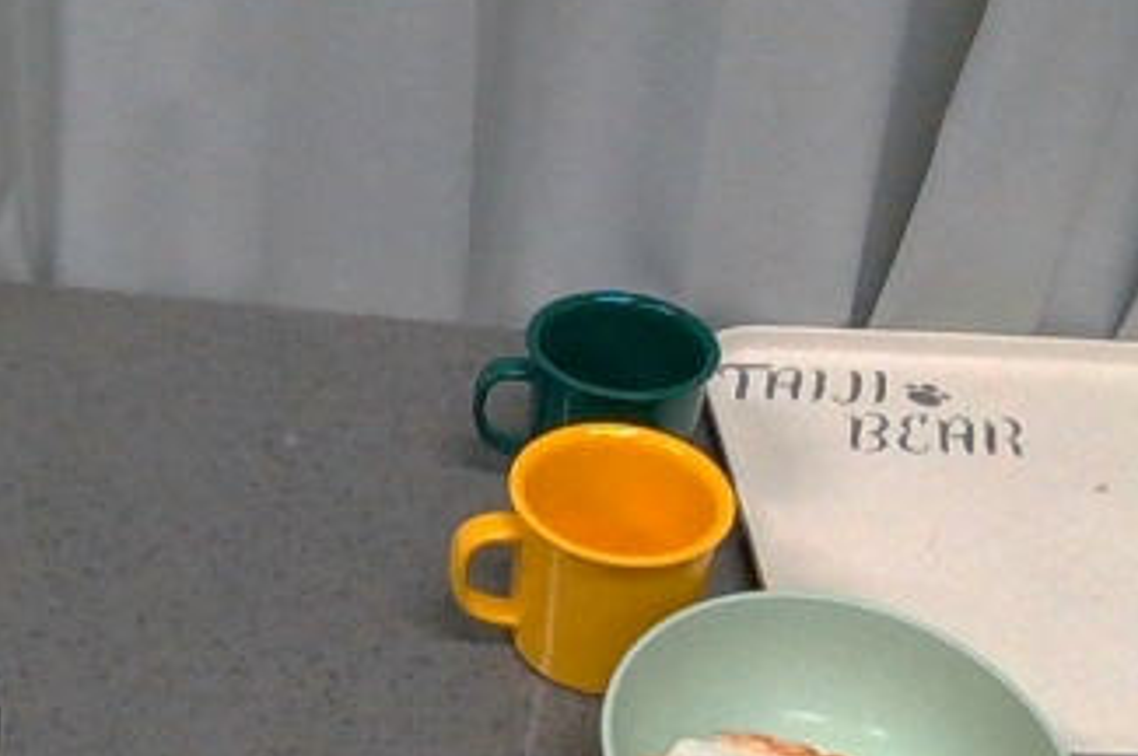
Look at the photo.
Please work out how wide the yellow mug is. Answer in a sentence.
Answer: The real-world width of the yellow mug is close to 90 millimeters.
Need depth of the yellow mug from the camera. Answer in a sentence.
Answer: From where the picture was taken, the yellow mug is about 506 millimeters away.
